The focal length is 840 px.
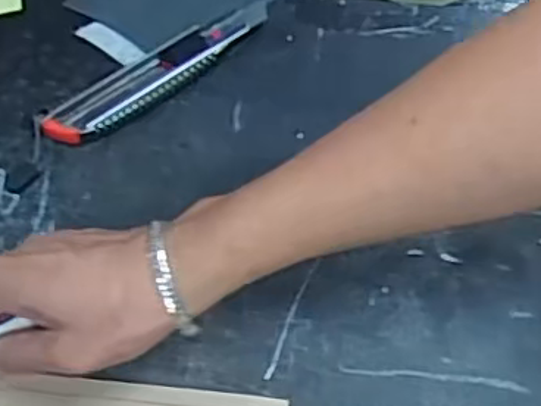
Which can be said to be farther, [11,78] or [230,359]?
[11,78]

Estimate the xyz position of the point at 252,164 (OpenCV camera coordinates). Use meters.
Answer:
(-0.012, -0.025, 0.534)

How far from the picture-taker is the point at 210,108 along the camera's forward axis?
1.812 ft

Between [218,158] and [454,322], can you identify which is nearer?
[454,322]

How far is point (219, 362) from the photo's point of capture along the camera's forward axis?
0.468 metres

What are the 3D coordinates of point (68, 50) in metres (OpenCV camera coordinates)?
(-0.140, -0.105, 0.587)

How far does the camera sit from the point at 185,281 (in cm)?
39.2

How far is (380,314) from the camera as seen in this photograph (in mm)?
477

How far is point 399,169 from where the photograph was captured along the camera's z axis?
0.364m

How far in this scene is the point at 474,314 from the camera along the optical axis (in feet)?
1.550

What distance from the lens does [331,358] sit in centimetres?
46.6

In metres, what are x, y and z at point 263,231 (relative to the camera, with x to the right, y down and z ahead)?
(-0.003, 0.013, 0.383)

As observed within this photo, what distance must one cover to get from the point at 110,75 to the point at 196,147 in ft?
0.271

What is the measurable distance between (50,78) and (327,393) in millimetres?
289

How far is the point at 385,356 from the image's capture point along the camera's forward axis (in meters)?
0.464

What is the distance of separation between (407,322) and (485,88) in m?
0.175

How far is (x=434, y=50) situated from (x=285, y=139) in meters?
0.125

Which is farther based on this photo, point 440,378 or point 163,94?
point 163,94

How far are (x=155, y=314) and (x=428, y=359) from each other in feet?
0.528

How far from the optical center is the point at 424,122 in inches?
13.98

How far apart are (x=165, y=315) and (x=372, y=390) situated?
0.131 m
